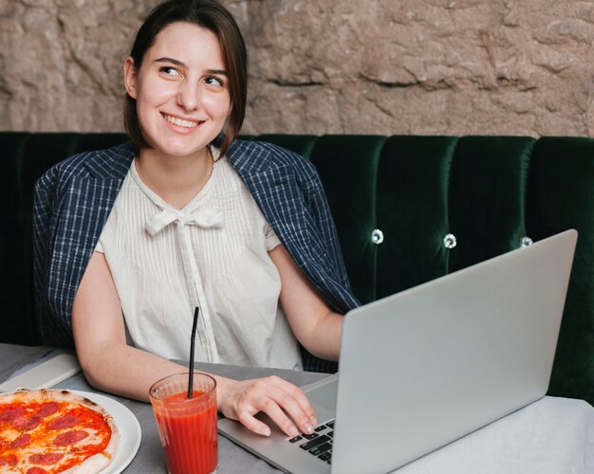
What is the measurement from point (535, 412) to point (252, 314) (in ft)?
2.08

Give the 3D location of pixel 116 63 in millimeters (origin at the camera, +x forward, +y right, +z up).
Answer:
(2088, -506, 487)

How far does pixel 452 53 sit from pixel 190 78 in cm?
69

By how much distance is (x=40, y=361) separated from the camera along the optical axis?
1.27 metres

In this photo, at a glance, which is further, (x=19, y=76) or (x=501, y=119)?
(x=19, y=76)

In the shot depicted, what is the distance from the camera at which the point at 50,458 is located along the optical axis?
880 millimetres

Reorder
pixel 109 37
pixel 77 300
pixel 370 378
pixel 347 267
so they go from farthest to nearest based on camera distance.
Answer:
pixel 109 37 > pixel 347 267 > pixel 77 300 > pixel 370 378

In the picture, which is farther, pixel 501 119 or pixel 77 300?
pixel 501 119

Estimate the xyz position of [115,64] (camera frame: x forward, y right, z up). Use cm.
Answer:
(209, -51, 48)

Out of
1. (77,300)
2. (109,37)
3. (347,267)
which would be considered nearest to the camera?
(77,300)

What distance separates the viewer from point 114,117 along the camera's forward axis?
2.12 metres

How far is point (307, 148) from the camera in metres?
1.66

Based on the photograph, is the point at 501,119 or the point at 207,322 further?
the point at 501,119

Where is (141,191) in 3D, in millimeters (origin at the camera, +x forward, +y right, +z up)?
(1443, -300, 87)

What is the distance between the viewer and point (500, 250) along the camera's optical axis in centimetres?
147

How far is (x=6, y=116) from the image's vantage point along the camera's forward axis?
86.8 inches

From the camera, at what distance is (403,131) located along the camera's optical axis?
1845mm

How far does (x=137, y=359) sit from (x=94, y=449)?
27 cm

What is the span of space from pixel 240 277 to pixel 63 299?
13.0 inches

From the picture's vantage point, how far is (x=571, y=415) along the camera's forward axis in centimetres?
97

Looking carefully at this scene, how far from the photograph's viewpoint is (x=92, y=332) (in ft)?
4.17

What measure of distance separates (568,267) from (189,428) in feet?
1.65

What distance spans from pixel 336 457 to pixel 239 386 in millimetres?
270
